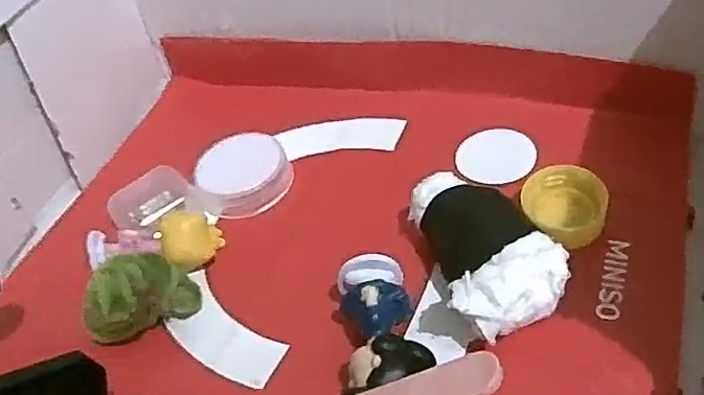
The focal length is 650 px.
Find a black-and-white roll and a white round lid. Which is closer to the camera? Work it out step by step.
Black-and-white roll: pixel (507, 273), depth ≈ 18.3 cm
White round lid: pixel (240, 164), depth ≈ 25.5 cm
Compare the depths: 18.3 < 25.5
Answer: black-and-white roll
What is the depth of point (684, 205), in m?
0.215
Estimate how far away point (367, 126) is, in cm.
27.9
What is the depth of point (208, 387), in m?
0.198
